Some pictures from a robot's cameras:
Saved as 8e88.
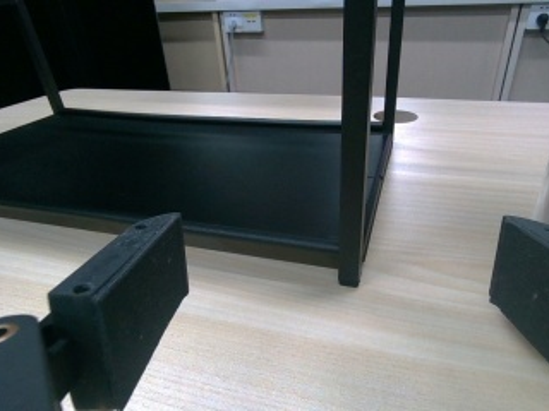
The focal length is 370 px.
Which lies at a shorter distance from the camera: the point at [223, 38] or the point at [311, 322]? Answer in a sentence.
Between the point at [311, 322] and the point at [223, 38], the nearer to the camera turns out to be the point at [311, 322].
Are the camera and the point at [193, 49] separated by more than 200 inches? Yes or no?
no
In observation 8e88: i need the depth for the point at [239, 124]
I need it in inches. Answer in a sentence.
The camera is separated from the point at [239, 124] by 18 inches.
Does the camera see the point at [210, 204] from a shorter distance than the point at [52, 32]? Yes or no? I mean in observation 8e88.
yes
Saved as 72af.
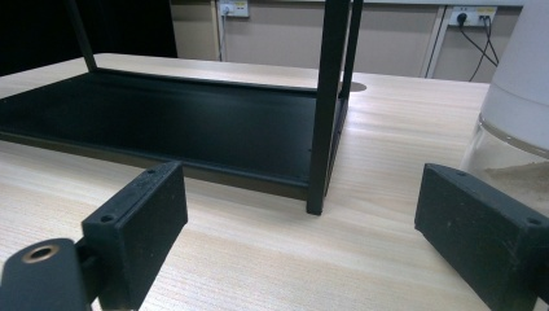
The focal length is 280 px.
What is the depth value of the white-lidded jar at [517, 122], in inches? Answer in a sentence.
From where the picture was taken, the white-lidded jar at [517, 122] is about 5 inches away.
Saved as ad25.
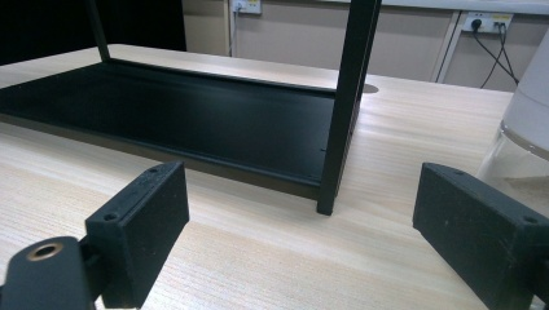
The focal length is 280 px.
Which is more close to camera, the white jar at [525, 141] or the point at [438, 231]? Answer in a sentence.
In the depth comparison of the white jar at [525, 141] and the point at [438, 231], the closer one is the point at [438, 231].
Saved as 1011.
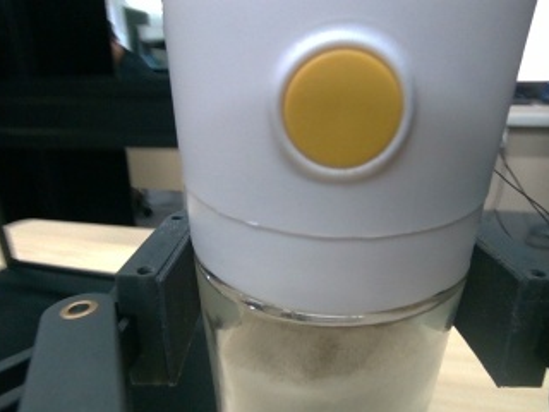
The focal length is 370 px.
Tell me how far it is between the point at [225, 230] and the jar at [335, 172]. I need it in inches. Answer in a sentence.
The 3D distance between the point at [225, 230] and the jar at [335, 172] comes to 1 inch.
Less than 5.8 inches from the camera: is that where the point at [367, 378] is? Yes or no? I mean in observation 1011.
yes
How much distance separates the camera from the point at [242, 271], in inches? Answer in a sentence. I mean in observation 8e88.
Along the camera's viewing axis, the point at [242, 271] is 9 inches out.
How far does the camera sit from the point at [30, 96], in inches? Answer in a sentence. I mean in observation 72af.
The camera sees the point at [30, 96] at a depth of 16 inches.
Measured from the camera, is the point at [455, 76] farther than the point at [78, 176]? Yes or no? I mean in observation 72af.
yes
